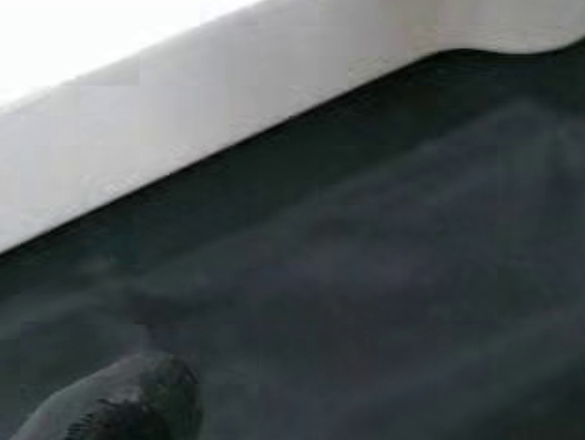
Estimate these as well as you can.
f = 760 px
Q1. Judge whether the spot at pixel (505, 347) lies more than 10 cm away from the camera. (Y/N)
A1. Y.

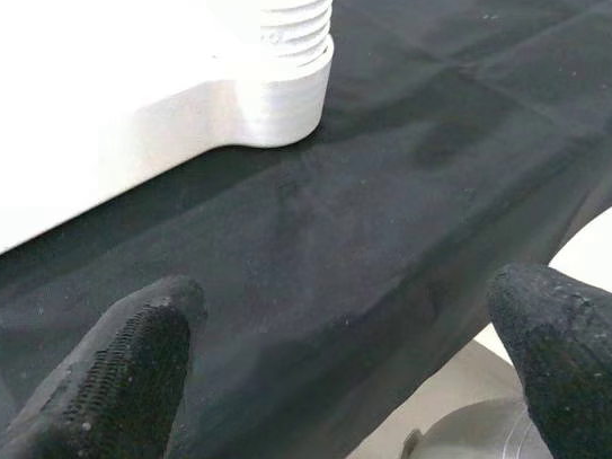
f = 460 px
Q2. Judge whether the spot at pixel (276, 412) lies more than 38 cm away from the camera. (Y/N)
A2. N.

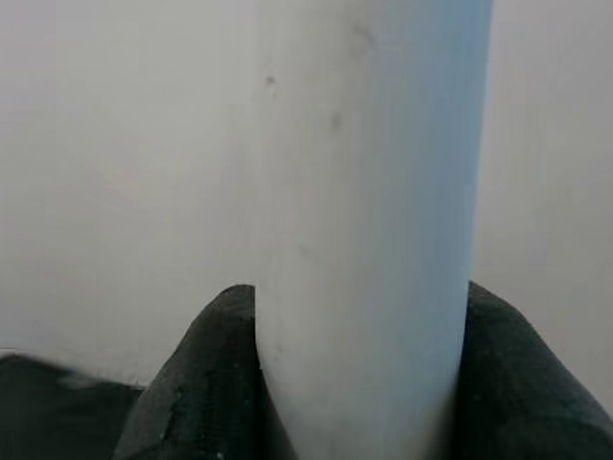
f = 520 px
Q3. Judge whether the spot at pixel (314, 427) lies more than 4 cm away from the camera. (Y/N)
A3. Y.

